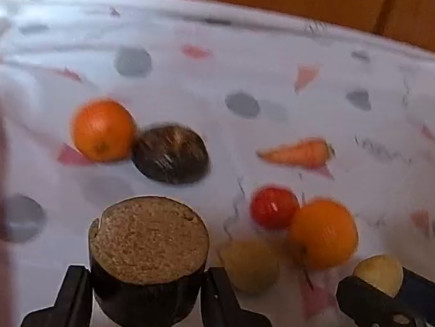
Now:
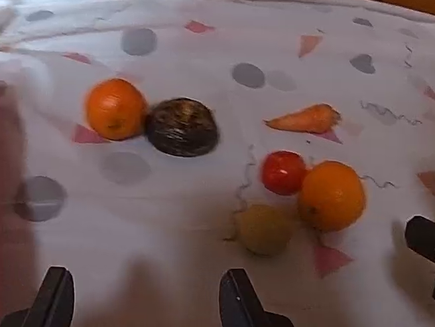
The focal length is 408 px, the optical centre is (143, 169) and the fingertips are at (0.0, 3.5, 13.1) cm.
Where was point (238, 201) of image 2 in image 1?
[225, 234]
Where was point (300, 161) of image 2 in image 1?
[292, 196]
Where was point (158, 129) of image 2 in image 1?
[147, 154]
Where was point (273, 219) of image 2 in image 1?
[261, 256]
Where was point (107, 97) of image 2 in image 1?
[96, 118]
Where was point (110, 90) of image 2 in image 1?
[99, 110]
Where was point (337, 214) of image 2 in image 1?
[327, 253]
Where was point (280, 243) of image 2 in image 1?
[267, 281]
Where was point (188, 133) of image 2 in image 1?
[178, 161]
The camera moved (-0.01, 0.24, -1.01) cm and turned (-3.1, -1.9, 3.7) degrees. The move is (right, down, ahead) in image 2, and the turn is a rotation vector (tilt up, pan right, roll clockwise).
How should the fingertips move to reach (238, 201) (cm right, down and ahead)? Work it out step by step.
Match in image 1: (225, 234)
Lens distortion: small
Without the rotation = (225, 234) rotated by (3.1, 1.9, -3.7) degrees = (242, 206)
Shift in y = 206 - 201 = 5 px, too small to triangulate
Depth by eye ≈ 23.4 cm
Right of the camera = (x - centre x) · depth / focal length = (238 - 143) · 23.4 / 408 = 5.4 cm
Down from the camera = (y - centre y) · depth / focal length = (201 - 169) · 23.4 / 408 = 1.8 cm
From the fingertips = (right, down, depth) - fingertips = (5.4, 1.8, 23.4) - (0.0, 3.5, 13.1) = (5.4, -1.7, 10.3) cm
Between the fingers? no
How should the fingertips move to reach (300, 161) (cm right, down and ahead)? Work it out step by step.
Match in image 1: (292, 196)
Lens distortion: small
Without the rotation = (292, 196) rotated by (3.1, 1.9, -3.7) degrees = (308, 164)
Shift in x = 308 - 300 = 8 px, too small to triangulate
Depth by eye ≈ 23.5 cm
Right of the camera ≈ 9.5 cm
Down from the camera ≈ -0.5 cm
From the fingertips = (right, down, depth) - fingertips = (9.5, -0.5, 23.5) - (0.0, 3.5, 13.1) = (9.5, -4.0, 10.4) cm
Between the fingers? no
